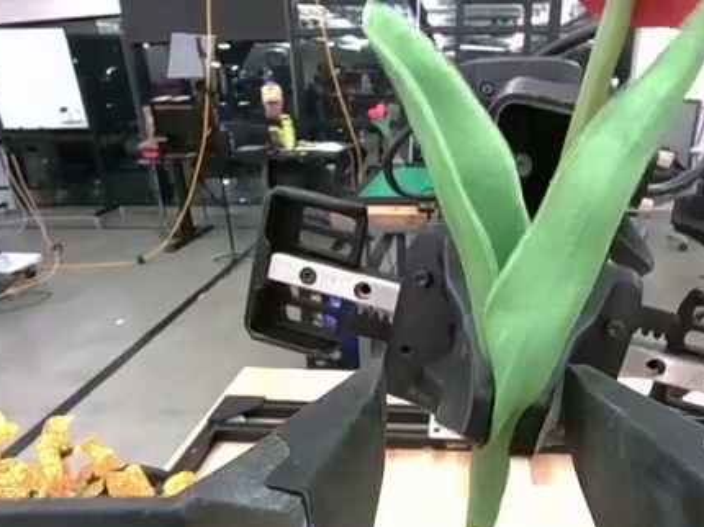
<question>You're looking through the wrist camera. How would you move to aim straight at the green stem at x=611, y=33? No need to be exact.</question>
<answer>Jog 1 inch right and 3 inches up.</answer>
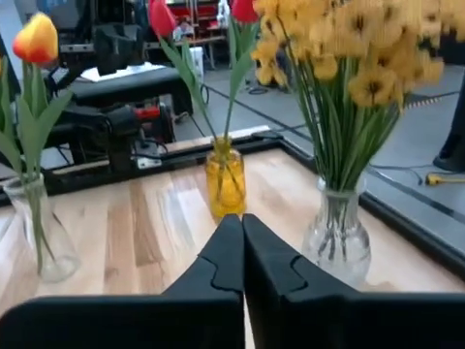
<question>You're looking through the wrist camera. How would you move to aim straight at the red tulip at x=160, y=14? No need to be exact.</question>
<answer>Jog 3 inches left and 4 inches up.</answer>
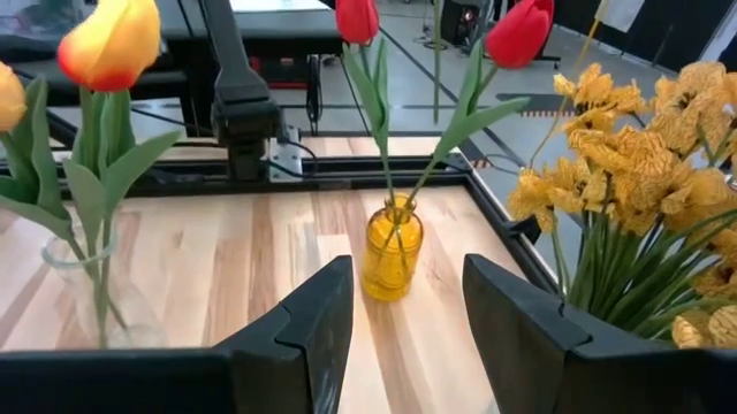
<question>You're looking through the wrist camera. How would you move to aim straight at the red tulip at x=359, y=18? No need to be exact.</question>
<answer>Jog 1 inch left and 4 inches up.</answer>
